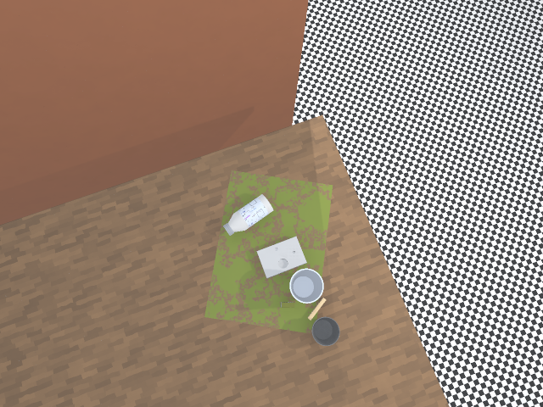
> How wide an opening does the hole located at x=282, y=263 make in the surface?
2.4 cm.
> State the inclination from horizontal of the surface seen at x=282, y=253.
0 degrees.
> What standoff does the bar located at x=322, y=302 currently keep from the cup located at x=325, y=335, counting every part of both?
1.0 cm.
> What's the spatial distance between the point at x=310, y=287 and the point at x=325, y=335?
11.6 cm.
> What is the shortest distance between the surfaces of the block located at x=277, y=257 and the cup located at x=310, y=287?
1.9 cm.
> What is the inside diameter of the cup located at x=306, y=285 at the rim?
7.1 cm.
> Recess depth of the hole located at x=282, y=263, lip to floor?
0.8 cm.
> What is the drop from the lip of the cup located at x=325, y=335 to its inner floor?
5.1 cm.
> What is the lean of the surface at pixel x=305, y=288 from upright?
90 degrees.
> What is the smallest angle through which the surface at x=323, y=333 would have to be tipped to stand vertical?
89 degrees.
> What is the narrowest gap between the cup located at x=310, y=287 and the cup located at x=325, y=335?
4.1 cm.
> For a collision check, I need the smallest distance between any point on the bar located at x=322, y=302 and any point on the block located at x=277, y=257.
9.1 cm.
